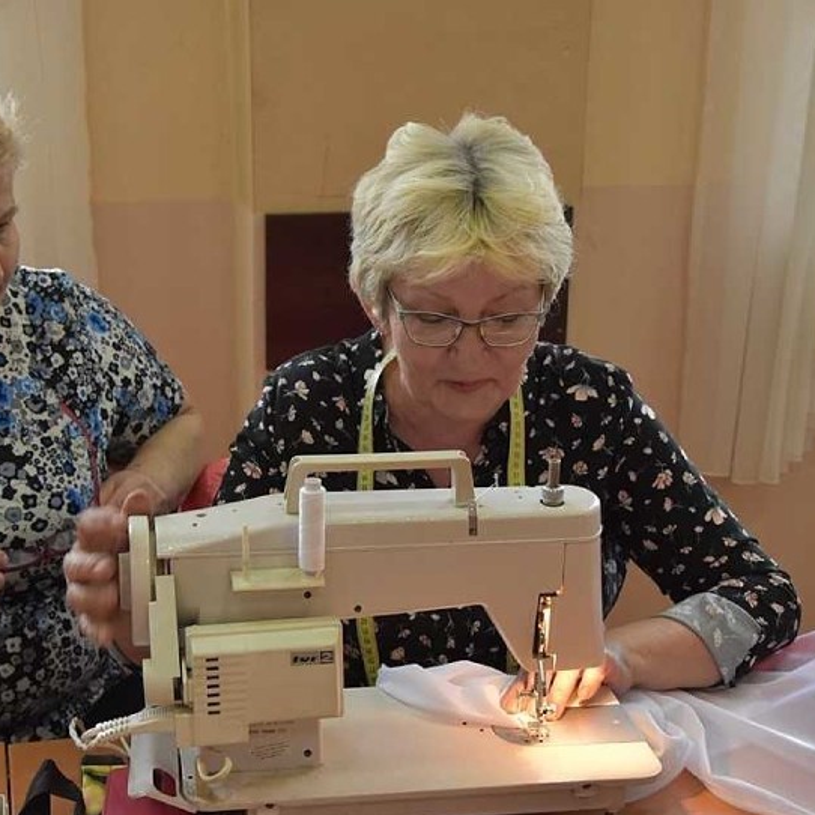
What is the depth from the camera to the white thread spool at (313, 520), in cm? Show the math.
Edge pixels: (312, 476), (311, 575)
Actual span across the line of sight ≈ 8.8 cm
Apparent span = sqrt((312 - 311)^2 + (575 - 476)^2) = 99 px
Focal length ≈ 1250 px
Depth = focal length * actual span / apparent span = 1250 * 8.8 / 99 = 111.1 cm
